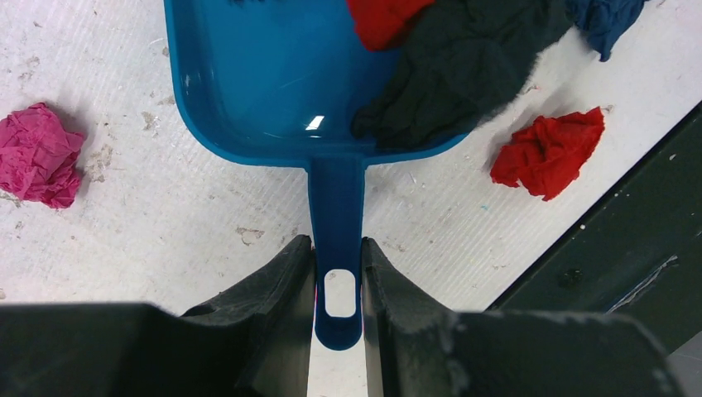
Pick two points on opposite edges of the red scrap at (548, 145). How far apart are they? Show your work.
True size ≈ 3.3 cm
Endpoints: (522, 130), (581, 165)
Size in the image = √((581 - 522)² + (165 - 130)²) = 69 px
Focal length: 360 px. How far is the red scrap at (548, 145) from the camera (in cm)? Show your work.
Distance from the camera = focal length · true size / size in the image = 360 · 3.3 / 69 = 17.2 cm
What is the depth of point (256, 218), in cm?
18.9
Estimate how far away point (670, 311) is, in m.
0.233
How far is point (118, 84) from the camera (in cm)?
15.9
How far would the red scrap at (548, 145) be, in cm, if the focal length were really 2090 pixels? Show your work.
Distance from the camera = focal length · true size / size in the image = 2090 · 3.3 / 69 = 100.0 cm
